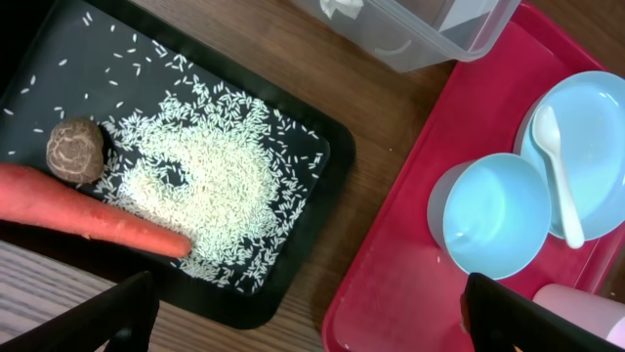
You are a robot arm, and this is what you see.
lateral correction for the black tray located at <244, 312>: left
TCP centering move for the red serving tray located at <394, 313>: 3 inches right; 8 inches down
distance from fingertips to the light blue plate located at <587, 98>: 17 inches
sideways alignment to the carrot located at <42, 204>: 7 inches left
the white spoon located at <545, 131> lateral side relative to the gripper: right
forward gap from the fingertips along the tool axis to the red serving tray located at <394, 313>: 6 inches
fingertip plane to the black tray located at <244, 312>: 5 inches
